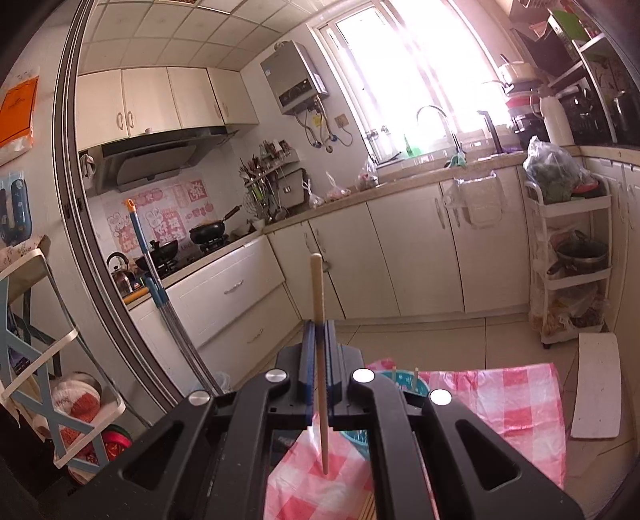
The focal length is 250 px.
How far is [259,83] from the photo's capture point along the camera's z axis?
164.9 cm

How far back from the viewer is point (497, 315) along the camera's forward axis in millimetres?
1012

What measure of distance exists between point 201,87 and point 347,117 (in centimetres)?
117.5

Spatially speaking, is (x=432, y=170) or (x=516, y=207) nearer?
(x=516, y=207)

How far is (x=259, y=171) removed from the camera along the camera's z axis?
188.6 cm

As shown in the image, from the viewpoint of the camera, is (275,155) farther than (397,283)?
Yes

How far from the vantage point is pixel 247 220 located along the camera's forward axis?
209.8 cm

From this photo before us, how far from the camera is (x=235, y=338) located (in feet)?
4.264

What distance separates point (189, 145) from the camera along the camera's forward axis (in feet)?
4.396

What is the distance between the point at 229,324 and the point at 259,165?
1.311 m

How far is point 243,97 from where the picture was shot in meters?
1.686

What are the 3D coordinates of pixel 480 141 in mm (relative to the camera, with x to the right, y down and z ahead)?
(996, -787, 1135)

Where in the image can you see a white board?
(596, 388)

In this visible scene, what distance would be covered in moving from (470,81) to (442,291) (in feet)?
4.458

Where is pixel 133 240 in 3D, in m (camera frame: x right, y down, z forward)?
(-1.265, -0.188, 1.316)

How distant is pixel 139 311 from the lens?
2.934 feet

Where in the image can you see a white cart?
(572, 256)

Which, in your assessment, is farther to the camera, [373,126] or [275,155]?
[275,155]

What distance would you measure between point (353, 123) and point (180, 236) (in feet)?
4.894
